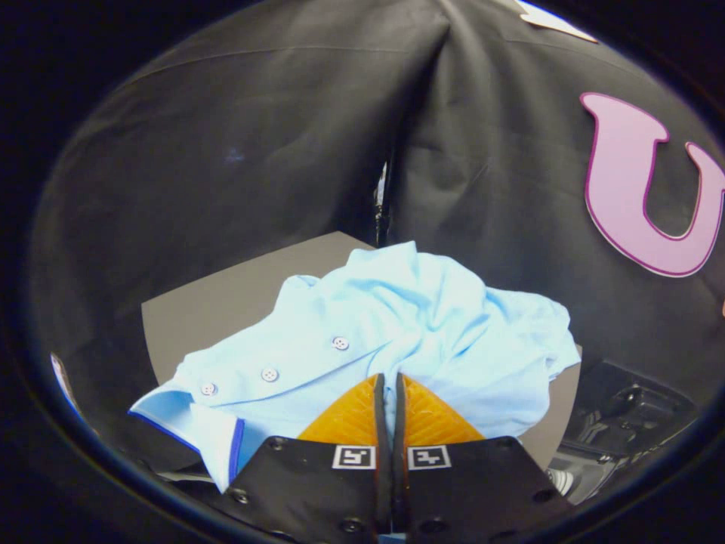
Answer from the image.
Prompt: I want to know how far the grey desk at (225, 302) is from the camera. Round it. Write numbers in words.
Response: nine inches

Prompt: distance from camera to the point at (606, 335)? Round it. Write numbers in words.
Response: eleven inches

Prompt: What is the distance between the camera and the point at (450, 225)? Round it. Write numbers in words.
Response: eighteen inches

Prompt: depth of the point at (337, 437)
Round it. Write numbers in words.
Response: three inches

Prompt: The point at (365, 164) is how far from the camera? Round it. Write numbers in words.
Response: thirteen inches

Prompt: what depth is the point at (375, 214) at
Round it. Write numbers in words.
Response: eighteen inches

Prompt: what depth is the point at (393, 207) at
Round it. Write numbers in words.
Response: nineteen inches

